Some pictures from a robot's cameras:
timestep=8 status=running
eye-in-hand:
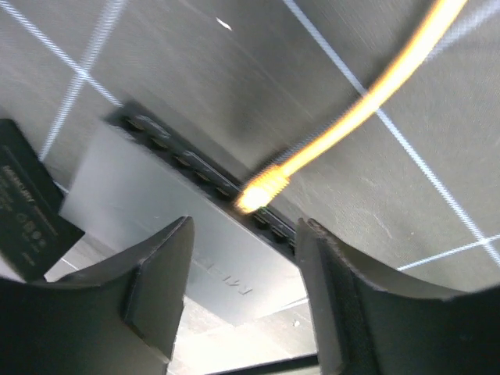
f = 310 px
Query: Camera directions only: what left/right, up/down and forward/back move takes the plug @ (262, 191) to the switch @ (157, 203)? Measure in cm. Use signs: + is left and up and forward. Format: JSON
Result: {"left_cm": 6.1, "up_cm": -0.7, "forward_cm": 1.2}
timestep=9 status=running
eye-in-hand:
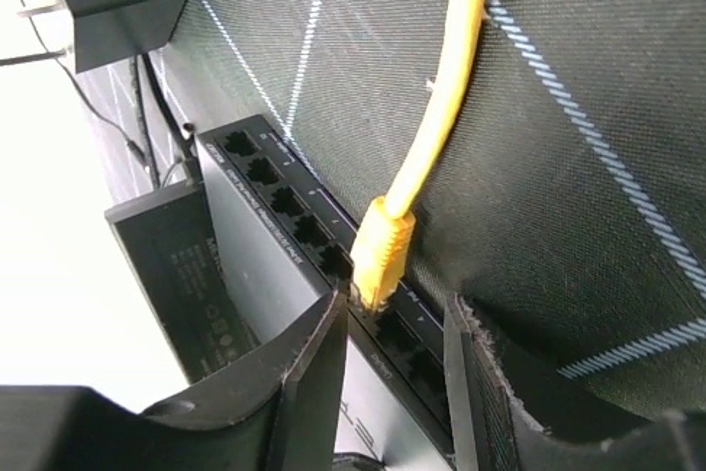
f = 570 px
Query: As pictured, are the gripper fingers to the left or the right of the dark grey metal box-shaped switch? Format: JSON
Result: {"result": "right"}
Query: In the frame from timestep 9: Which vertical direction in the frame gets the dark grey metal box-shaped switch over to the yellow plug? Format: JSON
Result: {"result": "down"}
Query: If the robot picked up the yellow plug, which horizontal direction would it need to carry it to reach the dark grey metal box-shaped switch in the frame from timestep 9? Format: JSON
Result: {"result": "left"}
